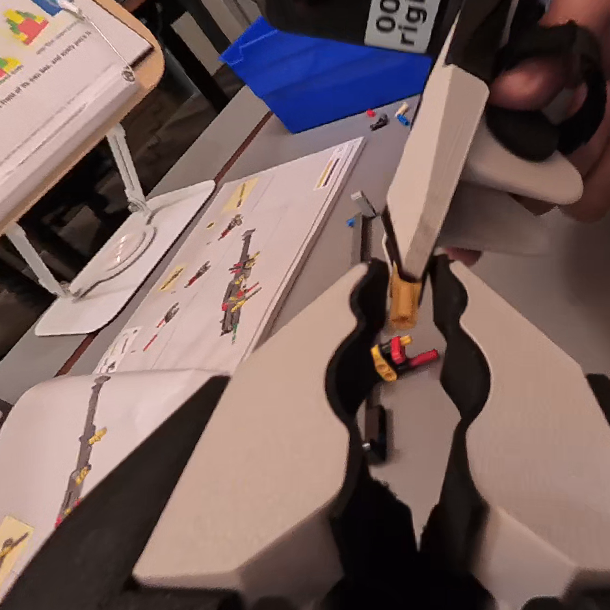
Q1. I'm checking: the small yellow lego connector at pixel x=403, y=303 further than 66 mm from the camera?
A1. yes

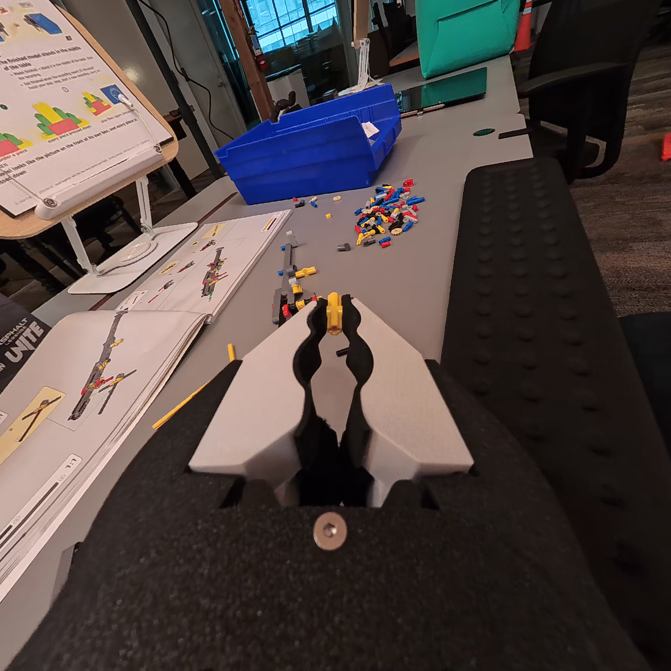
Q2. I'm checking: the yellow connector at pixel x=333, y=313 further than 56 mm from the camera?
A2. yes

